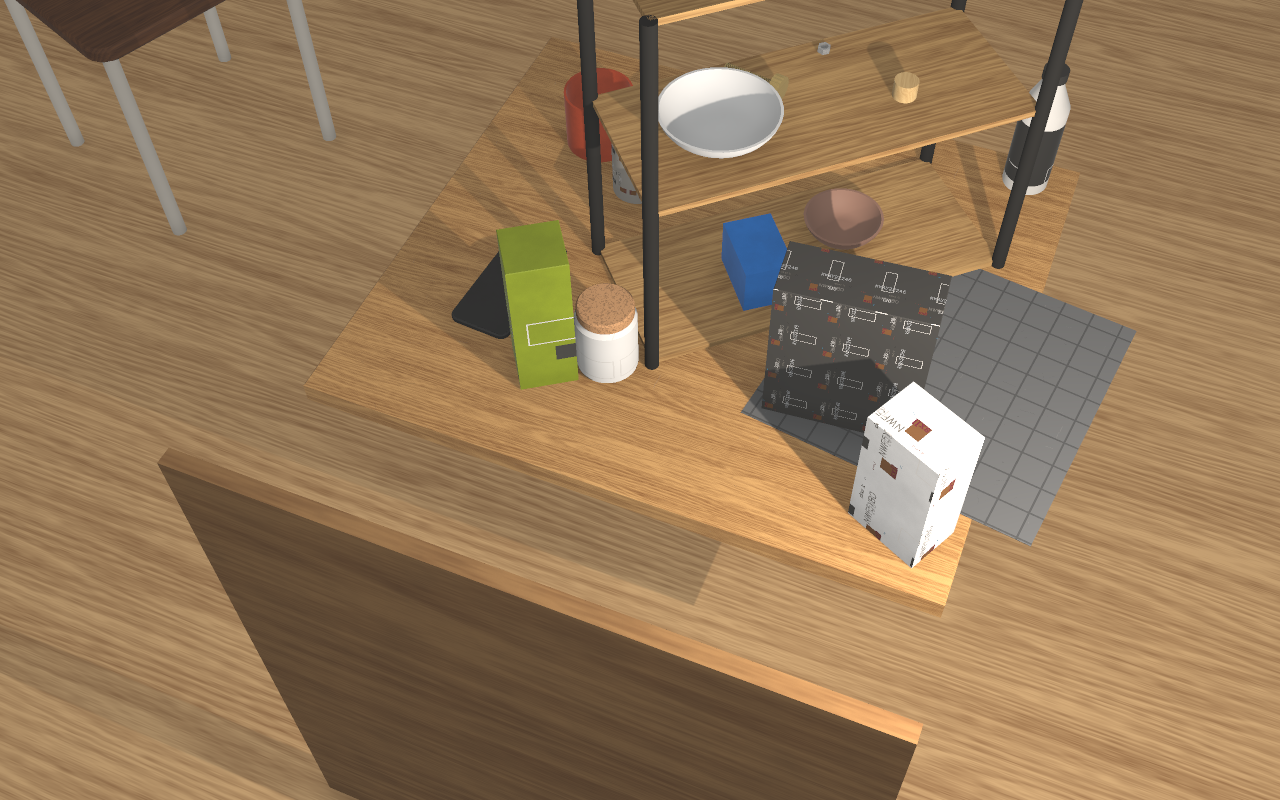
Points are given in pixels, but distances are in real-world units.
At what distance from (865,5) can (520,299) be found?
2001 mm

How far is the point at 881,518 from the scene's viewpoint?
4.453 feet

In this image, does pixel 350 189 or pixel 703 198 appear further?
pixel 350 189

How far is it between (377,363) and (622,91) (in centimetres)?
41.5

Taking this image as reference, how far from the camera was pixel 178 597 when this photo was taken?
219.3cm

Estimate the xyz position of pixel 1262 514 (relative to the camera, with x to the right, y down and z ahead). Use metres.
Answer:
(1.050, 0.193, 2.261)

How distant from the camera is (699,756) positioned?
4.389 ft

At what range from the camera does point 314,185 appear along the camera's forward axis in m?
2.770

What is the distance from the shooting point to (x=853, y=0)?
3.116 meters

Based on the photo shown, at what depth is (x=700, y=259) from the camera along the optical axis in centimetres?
161.9

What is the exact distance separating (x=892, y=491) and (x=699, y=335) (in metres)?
0.338

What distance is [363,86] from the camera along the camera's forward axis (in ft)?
9.697

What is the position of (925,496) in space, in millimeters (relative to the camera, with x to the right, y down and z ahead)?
(270, 91, 1268)

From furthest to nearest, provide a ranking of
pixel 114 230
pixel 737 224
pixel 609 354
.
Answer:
pixel 114 230 > pixel 737 224 > pixel 609 354

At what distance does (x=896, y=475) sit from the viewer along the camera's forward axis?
1289 mm

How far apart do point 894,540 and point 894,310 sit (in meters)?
0.236

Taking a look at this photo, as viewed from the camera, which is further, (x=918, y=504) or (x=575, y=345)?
(x=575, y=345)
